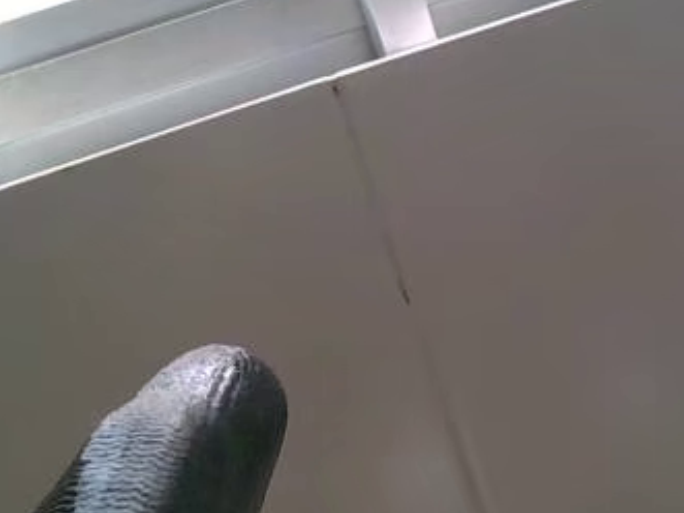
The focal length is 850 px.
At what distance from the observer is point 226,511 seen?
8.3cm

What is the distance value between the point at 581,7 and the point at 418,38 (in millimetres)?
67

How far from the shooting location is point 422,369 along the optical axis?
25.3 cm

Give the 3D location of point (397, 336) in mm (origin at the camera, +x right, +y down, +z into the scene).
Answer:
(17, 24, 250)

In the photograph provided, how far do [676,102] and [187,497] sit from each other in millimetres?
211

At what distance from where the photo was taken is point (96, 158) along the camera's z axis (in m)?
0.237

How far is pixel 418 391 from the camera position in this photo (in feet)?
0.834

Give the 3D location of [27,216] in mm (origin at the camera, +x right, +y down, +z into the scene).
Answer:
(-84, -11, 239)

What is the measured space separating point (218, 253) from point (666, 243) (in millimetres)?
134

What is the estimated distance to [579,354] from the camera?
0.254 m

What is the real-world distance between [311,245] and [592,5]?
0.344 feet

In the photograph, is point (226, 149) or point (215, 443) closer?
point (215, 443)

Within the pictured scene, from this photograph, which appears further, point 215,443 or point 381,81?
point 381,81

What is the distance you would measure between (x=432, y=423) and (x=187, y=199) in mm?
99

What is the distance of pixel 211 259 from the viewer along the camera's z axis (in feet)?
0.798

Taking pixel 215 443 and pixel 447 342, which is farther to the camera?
pixel 447 342

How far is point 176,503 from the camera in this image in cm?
7.2

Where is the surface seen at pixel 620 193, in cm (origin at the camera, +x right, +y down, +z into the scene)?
(8.3, -1.9, 24.4)

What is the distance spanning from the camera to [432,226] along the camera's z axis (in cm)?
24.4

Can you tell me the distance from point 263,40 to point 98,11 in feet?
0.193

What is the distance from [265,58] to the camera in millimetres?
315
